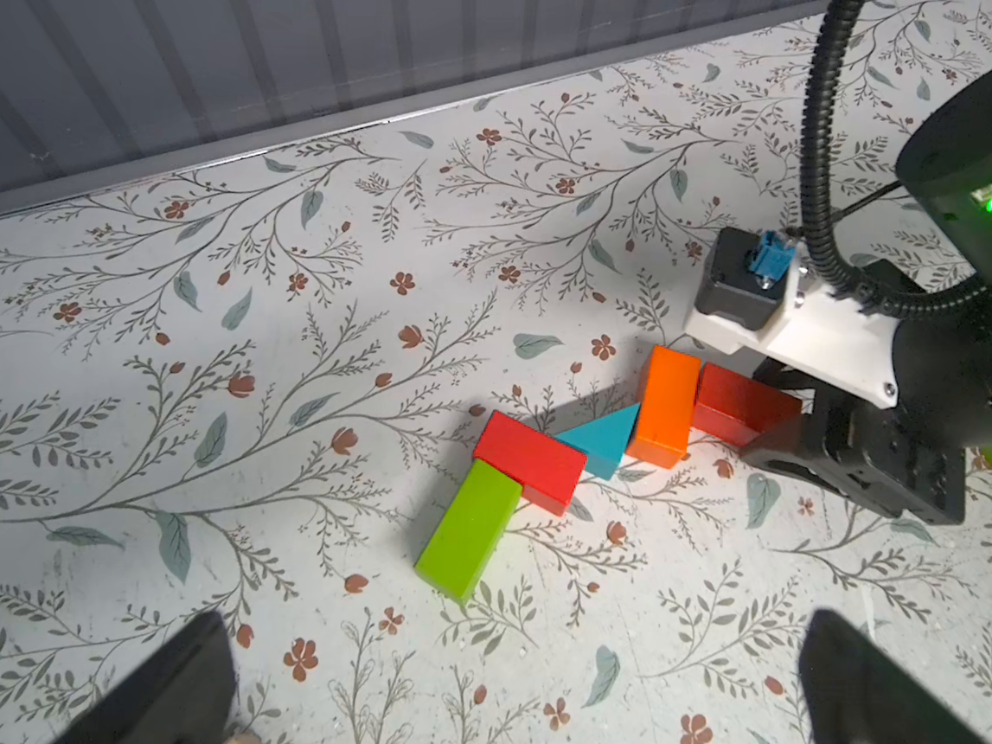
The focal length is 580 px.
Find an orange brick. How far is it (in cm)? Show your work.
Position in the image: (672, 368)
Edge pixels: (654, 463), (679, 353)
Span in the image = √((679 − 654)² + (463 − 353)²) = 113 px
Real span ≈ 6.3 cm
Distance from the camera = focal length × real span / span in the image = 580 × 6.3 / 113 = 32.3 cm
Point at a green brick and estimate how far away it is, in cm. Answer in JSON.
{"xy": [453, 560], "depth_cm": 28.8}
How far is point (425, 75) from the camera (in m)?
0.516
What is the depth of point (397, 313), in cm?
38.9
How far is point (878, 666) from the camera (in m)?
0.080
